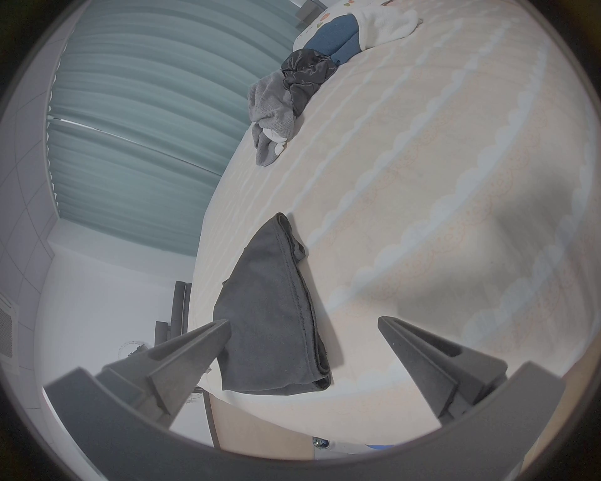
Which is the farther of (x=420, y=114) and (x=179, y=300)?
(x=179, y=300)

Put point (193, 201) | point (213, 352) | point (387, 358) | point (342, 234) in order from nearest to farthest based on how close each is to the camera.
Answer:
point (213, 352)
point (387, 358)
point (342, 234)
point (193, 201)

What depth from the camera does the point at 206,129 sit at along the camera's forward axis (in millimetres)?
1154

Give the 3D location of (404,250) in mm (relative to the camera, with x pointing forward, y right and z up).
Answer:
(111, 79, -7)

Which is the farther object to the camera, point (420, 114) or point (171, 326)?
point (171, 326)

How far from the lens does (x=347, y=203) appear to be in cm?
16.6

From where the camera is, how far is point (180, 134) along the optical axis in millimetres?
1104

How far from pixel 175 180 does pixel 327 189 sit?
1933 millimetres

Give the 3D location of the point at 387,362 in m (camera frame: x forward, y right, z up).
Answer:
(0.094, 0.065, -0.090)

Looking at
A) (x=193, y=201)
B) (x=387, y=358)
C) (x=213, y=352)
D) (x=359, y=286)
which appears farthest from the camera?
(x=193, y=201)

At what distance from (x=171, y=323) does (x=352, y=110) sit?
2.71 meters

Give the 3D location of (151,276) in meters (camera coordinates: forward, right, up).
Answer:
(1.833, -2.179, -0.508)

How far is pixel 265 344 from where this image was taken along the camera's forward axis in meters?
0.19

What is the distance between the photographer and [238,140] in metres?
1.33

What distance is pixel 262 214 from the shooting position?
1.065 ft

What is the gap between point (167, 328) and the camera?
1.64 metres

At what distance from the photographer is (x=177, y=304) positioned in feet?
6.22

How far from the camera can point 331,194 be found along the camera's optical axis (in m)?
0.19

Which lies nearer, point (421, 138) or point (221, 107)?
point (421, 138)

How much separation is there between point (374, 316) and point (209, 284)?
612mm

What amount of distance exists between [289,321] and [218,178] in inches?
71.51

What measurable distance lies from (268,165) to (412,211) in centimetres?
35.5

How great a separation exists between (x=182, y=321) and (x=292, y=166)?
2581 millimetres
